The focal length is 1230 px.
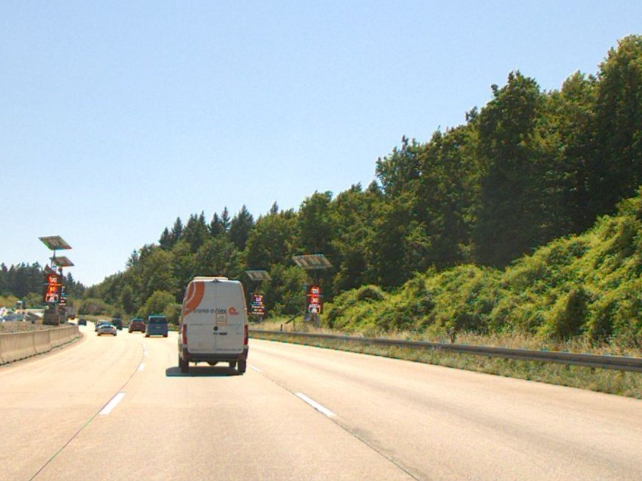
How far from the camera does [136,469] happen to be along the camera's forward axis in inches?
493

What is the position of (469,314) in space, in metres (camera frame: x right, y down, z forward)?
(6.62, 3.18, 55.43)

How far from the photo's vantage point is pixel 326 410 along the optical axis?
21.0 m

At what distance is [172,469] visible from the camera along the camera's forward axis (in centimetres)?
1262

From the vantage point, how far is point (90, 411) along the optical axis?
20.3 meters

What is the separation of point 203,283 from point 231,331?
4.99ft

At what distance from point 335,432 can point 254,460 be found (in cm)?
343

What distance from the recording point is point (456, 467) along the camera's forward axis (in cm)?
1292

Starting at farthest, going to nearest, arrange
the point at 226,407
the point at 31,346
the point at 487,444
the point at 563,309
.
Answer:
the point at 31,346 > the point at 563,309 > the point at 226,407 > the point at 487,444

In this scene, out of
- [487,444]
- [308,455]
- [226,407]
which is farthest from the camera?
[226,407]

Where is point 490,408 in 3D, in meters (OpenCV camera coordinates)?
(2.98, 2.83, 21.70)

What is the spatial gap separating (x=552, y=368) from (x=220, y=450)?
67.0ft

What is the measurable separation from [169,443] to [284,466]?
2747 mm

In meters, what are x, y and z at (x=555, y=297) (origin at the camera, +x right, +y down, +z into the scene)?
(9.10, 2.13, 48.54)

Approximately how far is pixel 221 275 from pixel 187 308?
414 cm

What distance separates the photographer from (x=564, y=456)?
14212 millimetres

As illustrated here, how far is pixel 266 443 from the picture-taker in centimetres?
1532

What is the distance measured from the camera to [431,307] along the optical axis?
7347 cm

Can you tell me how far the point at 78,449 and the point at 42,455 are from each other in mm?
681

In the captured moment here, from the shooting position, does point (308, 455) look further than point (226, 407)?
No

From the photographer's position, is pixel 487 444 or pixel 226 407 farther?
pixel 226 407

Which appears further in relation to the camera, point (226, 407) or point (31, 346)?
point (31, 346)

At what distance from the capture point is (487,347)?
45.0 m
